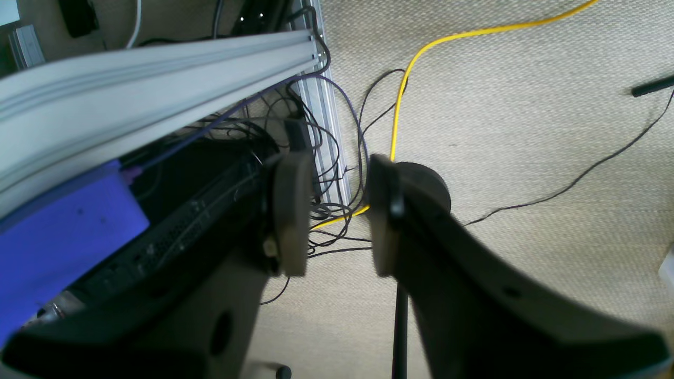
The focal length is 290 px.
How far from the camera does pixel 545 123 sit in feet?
1.85

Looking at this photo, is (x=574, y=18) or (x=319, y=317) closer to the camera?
(x=574, y=18)

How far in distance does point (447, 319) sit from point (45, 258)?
0.566 feet

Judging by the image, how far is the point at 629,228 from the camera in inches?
24.47

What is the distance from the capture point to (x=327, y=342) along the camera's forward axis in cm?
111.6

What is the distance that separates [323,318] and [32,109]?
1.04 m

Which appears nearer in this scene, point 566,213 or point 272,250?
point 272,250

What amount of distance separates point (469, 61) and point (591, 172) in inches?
13.48

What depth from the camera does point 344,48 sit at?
0.58 metres

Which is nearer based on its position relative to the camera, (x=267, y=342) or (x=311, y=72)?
(x=311, y=72)

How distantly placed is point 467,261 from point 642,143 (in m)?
0.73

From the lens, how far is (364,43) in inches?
22.48

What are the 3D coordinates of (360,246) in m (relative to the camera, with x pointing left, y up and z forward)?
(-0.064, -0.158, 0.813)

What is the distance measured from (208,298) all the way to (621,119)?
739 mm

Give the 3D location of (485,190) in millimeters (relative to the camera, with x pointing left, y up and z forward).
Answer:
(-336, -1, 659)

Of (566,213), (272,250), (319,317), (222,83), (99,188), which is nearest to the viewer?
(272,250)

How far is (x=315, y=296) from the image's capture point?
0.99 metres

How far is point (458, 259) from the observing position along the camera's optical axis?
2.53 inches

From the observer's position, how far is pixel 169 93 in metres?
0.22

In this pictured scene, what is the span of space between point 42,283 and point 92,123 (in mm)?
90

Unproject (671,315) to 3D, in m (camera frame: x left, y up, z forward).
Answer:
(-0.838, -0.316, 0.705)

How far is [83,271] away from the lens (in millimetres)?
146

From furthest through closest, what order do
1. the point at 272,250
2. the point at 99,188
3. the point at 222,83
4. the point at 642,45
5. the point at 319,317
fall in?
the point at 319,317
the point at 642,45
the point at 222,83
the point at 99,188
the point at 272,250
